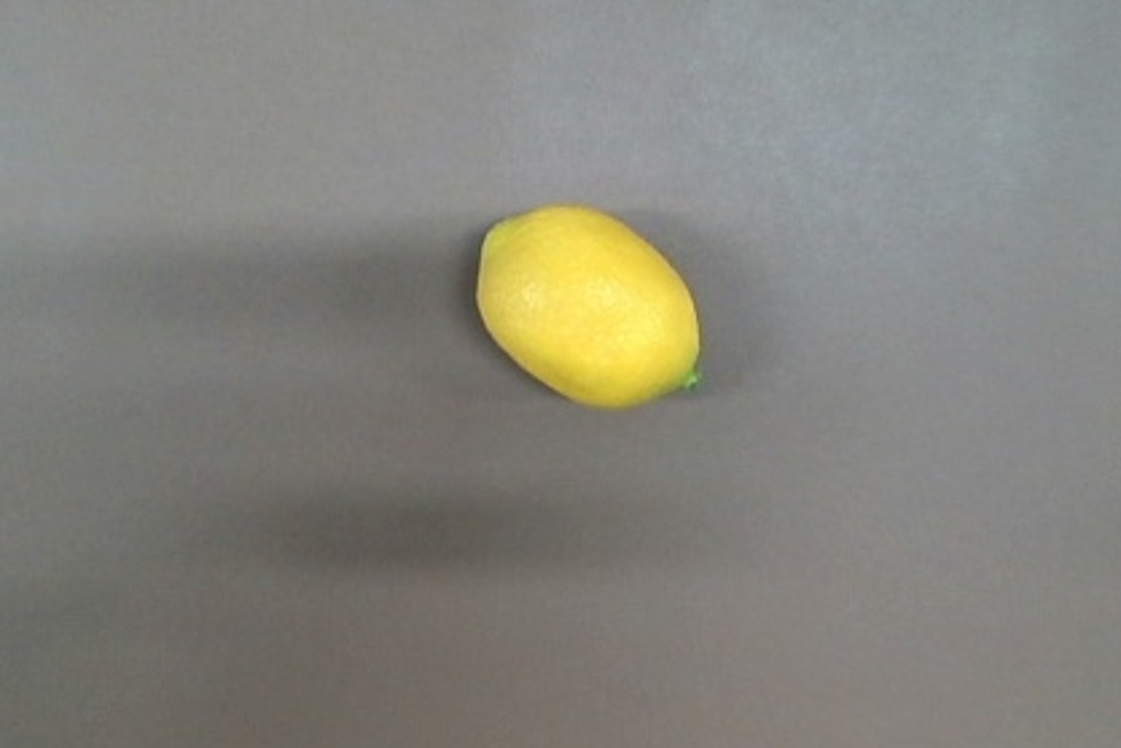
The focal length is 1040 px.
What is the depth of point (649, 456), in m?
0.428
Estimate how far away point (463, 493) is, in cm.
43.6
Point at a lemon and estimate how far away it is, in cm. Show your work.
Position in the image: (579, 300)
Edge pixels: (554, 209), (620, 408)
Apparent span = sqrt((620 - 554)^2 + (408 - 209)^2) = 210 px
Real span ≈ 7.3 cm
Distance from the camera = focal length * real span / apparent span = 1040 * 7.3 / 210 = 36.2 cm
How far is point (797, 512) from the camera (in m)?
0.431
